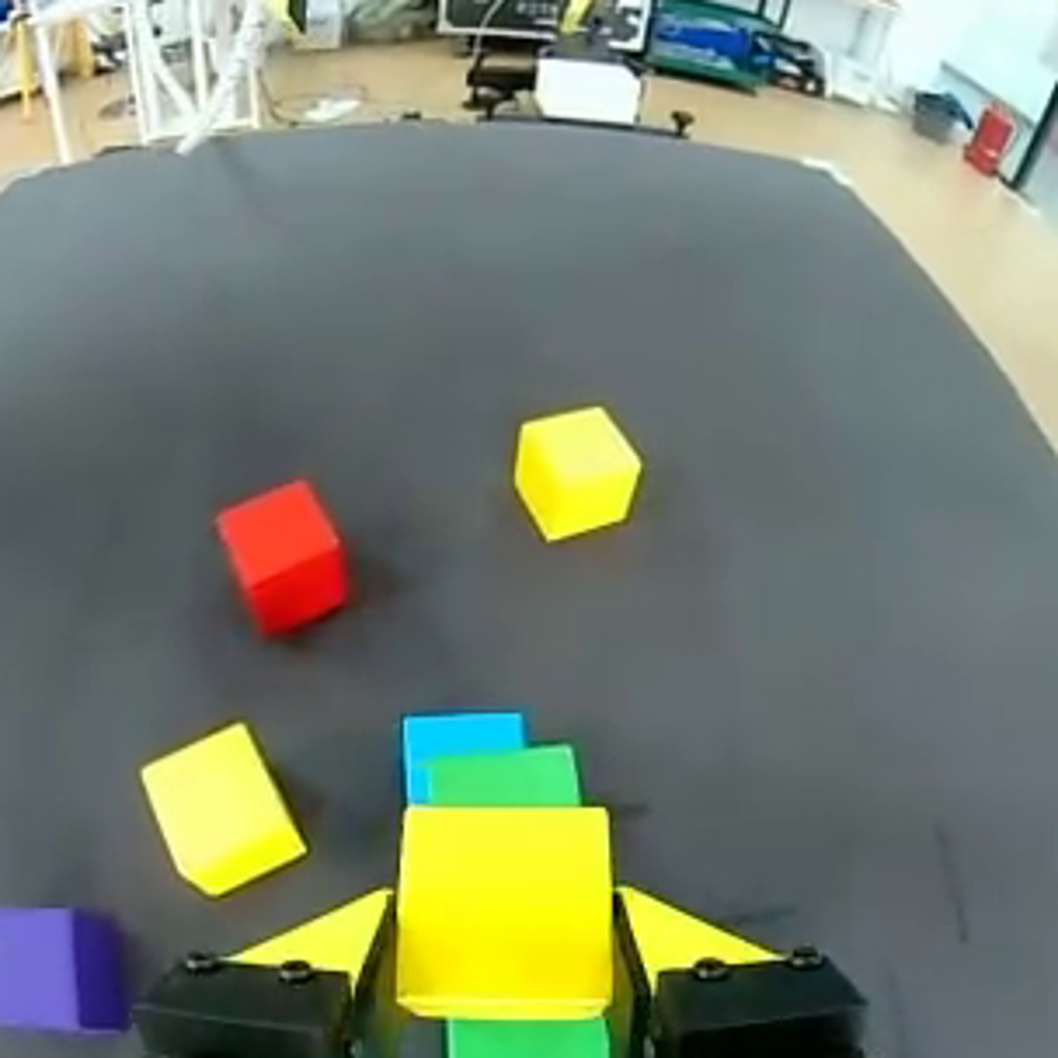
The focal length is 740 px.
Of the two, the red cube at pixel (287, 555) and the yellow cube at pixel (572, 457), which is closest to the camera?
red cube
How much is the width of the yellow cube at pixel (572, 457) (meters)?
0.043
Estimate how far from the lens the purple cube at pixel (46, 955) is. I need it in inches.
5.3
